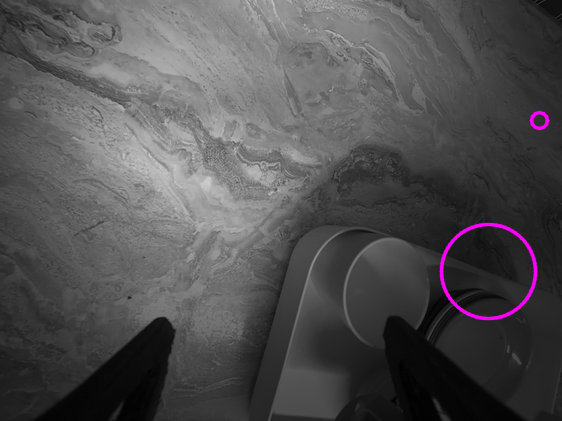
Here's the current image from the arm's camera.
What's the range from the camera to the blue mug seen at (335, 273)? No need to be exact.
20 cm
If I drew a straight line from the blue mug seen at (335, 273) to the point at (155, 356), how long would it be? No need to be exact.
14 cm
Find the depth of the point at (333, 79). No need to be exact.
29 cm
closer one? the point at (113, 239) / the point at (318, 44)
the point at (113, 239)
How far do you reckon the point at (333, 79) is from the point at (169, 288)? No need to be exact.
30 cm
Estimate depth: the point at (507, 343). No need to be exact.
32 cm
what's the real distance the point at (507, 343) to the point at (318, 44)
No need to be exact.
44 cm
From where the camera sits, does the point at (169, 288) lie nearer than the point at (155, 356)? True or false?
false
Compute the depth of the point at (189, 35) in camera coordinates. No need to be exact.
24 cm
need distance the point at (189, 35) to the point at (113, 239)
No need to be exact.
21 cm
